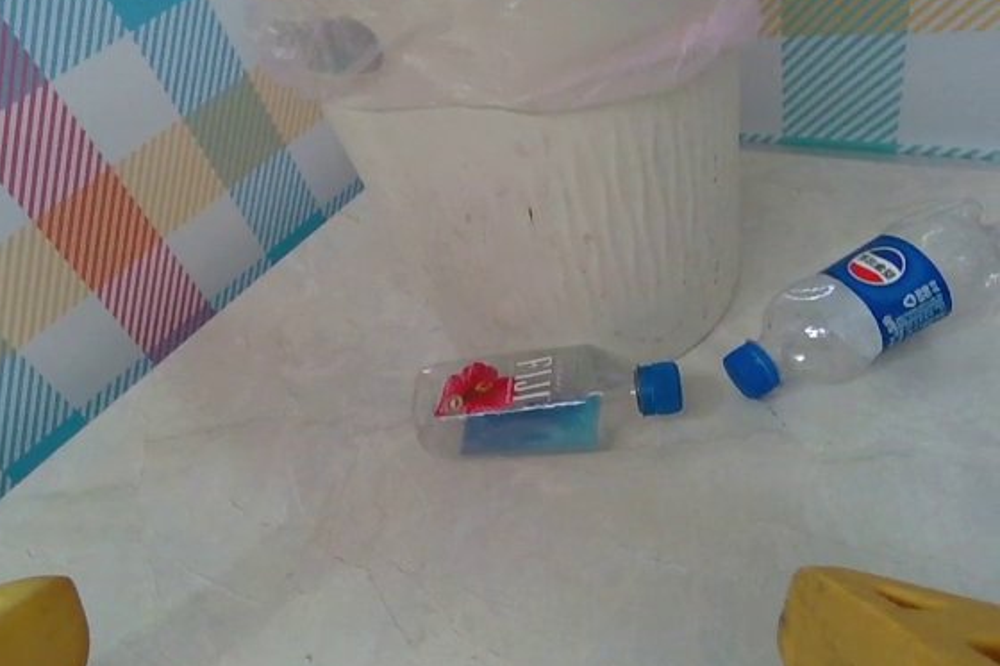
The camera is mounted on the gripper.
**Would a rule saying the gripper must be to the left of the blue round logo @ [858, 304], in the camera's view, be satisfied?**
Yes

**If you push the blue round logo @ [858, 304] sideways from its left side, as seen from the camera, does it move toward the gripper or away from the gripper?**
Away from the gripper

